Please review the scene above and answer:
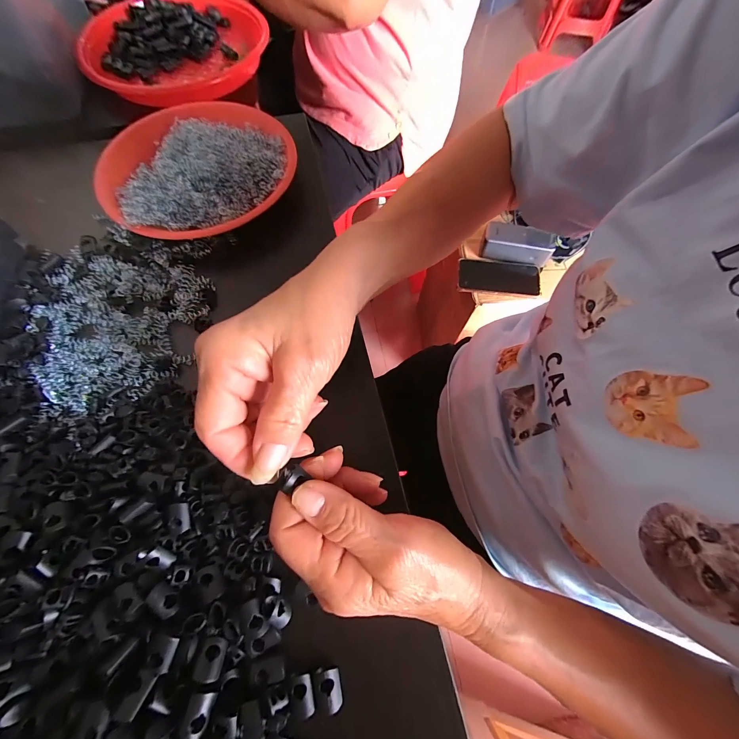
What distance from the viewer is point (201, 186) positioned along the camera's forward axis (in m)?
0.304

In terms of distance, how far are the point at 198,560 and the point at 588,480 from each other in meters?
0.262

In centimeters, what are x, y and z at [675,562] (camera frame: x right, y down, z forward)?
(15.4, 9.7, 15.6)

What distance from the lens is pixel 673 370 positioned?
173 mm

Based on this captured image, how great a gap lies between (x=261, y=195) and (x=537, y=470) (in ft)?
1.207

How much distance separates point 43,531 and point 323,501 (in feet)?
0.645

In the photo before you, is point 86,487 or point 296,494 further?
point 86,487

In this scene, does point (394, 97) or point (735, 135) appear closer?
point (735, 135)

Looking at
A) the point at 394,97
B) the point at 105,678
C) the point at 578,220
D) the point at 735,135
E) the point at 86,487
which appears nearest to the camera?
the point at 735,135

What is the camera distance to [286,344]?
0.151 meters

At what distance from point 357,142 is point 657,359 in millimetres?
672

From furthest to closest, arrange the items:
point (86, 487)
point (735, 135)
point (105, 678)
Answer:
point (86, 487) > point (105, 678) > point (735, 135)

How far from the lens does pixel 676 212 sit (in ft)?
0.568

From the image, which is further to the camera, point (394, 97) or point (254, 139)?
point (394, 97)

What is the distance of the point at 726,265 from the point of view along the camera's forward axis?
0.526 ft

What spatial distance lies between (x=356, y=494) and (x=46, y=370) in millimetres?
277

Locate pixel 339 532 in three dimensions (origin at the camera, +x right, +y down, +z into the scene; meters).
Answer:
(-0.015, 0.080, 0.153)

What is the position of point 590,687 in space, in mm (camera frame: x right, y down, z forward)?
(115, 165, 162)

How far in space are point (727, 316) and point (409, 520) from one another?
194 millimetres

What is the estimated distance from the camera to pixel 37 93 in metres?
0.369

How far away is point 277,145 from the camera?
331 millimetres

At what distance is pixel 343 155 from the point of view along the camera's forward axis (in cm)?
65.1

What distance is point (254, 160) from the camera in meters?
0.314
